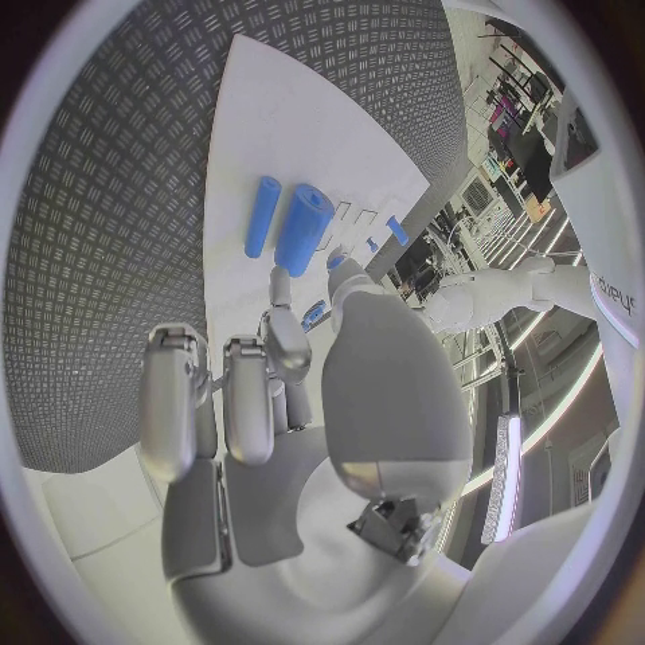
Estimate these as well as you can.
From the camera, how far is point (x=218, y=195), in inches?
3.9 in

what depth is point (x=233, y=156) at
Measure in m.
0.086 m

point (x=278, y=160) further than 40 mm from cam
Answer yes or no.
Yes

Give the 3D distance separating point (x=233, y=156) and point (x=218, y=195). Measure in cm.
2.4 cm

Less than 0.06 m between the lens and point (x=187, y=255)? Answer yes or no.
No

